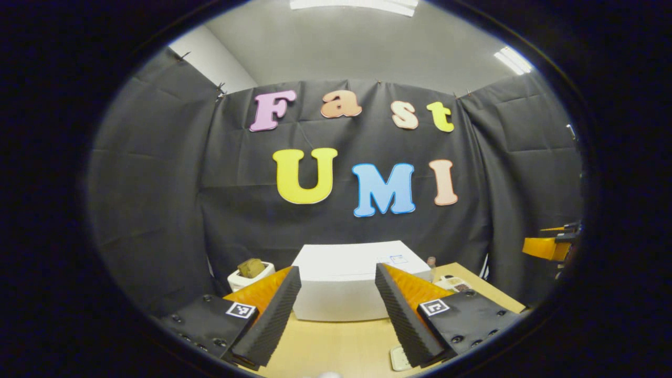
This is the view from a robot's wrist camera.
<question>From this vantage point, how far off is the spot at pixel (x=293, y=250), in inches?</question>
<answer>30.8</answer>
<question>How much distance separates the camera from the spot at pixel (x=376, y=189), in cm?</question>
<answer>86.5</answer>
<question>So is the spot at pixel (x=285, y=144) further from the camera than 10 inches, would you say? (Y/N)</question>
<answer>Y.</answer>
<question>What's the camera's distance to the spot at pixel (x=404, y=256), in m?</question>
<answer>0.496</answer>
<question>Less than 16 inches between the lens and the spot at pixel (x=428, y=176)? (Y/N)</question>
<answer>N.</answer>
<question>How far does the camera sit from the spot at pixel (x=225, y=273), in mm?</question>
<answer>735</answer>
